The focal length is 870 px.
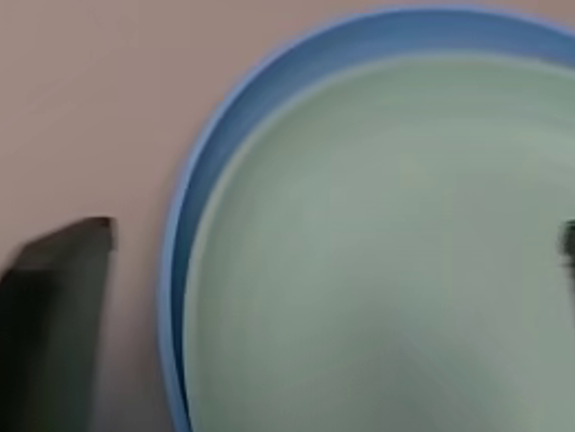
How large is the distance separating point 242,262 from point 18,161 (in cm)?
6.3

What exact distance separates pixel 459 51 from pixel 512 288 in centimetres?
7.4

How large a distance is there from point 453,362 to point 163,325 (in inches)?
2.96

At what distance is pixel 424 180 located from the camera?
23.9 cm

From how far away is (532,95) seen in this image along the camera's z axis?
0.847ft

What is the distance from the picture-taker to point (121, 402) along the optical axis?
0.192 meters

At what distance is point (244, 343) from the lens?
196 millimetres

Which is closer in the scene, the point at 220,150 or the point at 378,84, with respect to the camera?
the point at 220,150

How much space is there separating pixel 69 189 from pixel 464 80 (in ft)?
0.389

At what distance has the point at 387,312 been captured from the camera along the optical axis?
0.215 metres

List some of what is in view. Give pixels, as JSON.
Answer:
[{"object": "pale blue plate", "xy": [213, 121]}]

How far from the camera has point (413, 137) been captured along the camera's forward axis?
24.4 cm

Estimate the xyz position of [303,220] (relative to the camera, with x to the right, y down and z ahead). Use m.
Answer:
(0.004, 0.001, 0.218)

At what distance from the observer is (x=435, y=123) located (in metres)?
0.248

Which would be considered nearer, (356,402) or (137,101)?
(356,402)

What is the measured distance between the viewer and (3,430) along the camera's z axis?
0.250 feet

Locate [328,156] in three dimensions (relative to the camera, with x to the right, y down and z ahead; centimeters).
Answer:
(1.1, -1.6, 22.9)
